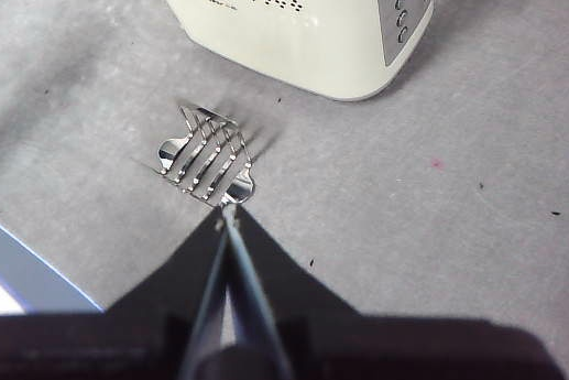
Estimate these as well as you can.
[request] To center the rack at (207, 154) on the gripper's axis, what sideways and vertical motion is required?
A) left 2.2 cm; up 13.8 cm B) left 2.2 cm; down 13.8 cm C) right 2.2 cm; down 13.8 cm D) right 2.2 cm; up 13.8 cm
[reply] B)
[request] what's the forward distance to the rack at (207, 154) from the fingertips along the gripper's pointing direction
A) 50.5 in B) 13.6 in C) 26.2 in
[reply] B)
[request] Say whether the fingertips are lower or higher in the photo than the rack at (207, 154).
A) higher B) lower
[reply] B)
